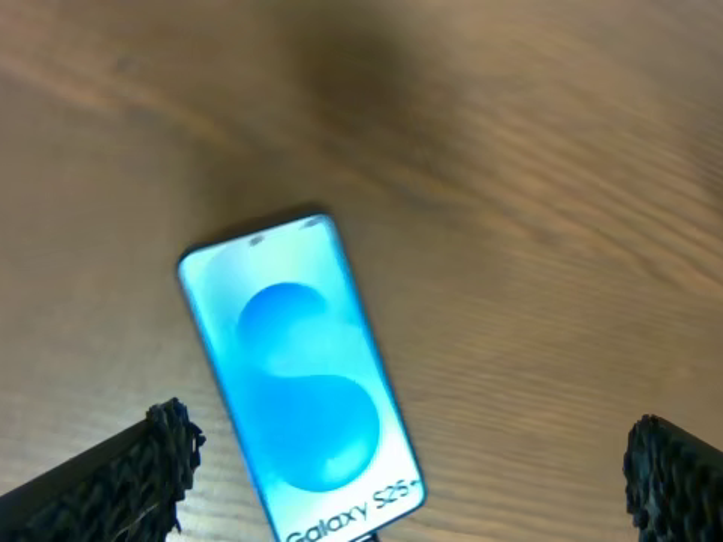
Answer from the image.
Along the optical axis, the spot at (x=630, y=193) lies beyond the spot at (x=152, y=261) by 0.064 m.
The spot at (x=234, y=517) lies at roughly 0.234 m from the camera.
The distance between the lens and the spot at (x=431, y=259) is 0.266 m.
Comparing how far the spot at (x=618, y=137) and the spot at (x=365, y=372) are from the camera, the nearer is the spot at (x=365, y=372).
